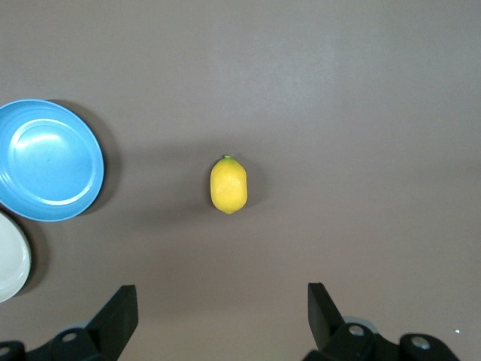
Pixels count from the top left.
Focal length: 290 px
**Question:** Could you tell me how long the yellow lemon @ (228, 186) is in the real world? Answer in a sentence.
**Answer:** The physical length of the yellow lemon @ (228, 186) comes to roughly 92 millimeters.

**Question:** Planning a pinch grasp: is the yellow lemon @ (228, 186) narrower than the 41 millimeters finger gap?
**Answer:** no

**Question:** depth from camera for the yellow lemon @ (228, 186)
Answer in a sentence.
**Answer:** The picture puts the yellow lemon @ (228, 186) at a depth of 439 millimeters.

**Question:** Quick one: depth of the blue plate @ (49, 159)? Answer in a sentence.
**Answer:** The picture puts the blue plate @ (49, 159) at a depth of 477 millimeters.

